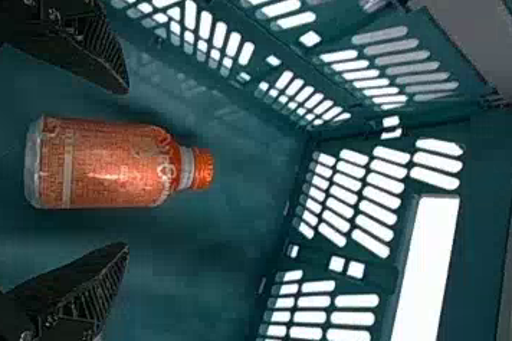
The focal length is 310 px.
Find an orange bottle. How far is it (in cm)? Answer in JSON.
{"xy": [102, 164], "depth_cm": 21.0}
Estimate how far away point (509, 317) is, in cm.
17.0
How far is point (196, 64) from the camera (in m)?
0.308
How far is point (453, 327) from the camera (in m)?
0.189
